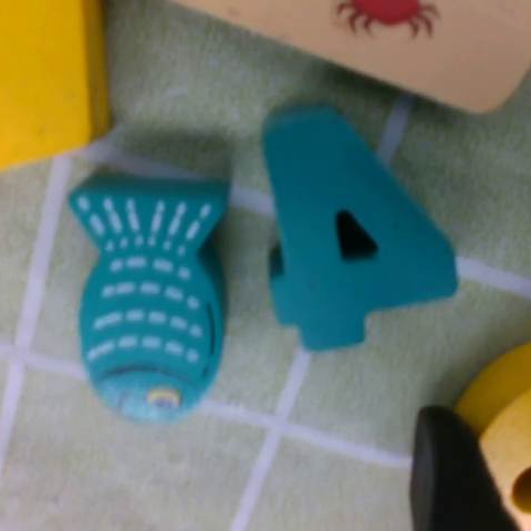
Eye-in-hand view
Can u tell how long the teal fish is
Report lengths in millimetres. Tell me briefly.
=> About 44mm, I think.
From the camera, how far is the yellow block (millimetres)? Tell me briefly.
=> Maybe 102mm.
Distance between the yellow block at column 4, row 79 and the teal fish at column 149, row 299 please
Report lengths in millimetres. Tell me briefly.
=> ~42mm
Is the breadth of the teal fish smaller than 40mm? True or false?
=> True
